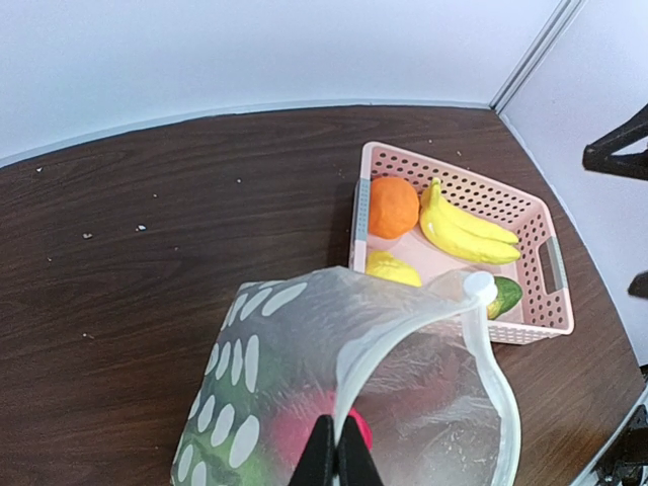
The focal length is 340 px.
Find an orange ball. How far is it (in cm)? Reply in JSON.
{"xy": [395, 199], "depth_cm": 38.0}
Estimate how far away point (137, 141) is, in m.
0.415
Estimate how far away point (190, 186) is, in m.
0.403
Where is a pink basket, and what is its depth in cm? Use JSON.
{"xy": [541, 316], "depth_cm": 40.1}
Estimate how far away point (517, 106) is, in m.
0.676
